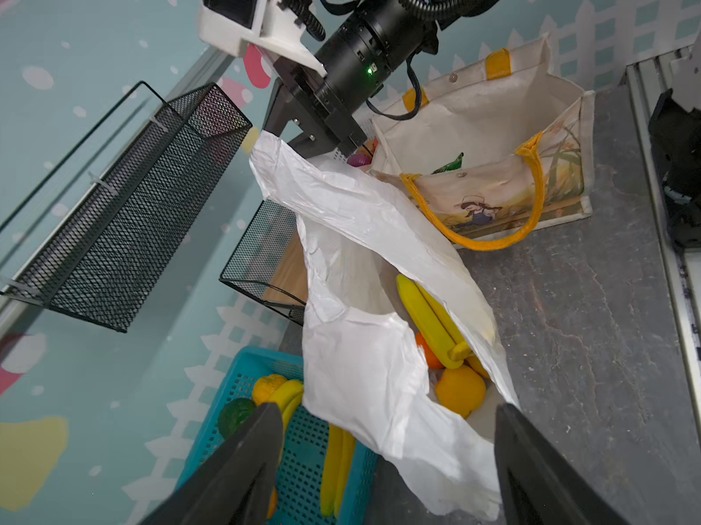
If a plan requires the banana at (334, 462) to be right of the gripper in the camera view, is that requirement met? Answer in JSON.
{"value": "no"}
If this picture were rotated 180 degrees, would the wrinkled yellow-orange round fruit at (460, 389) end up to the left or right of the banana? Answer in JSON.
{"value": "left"}
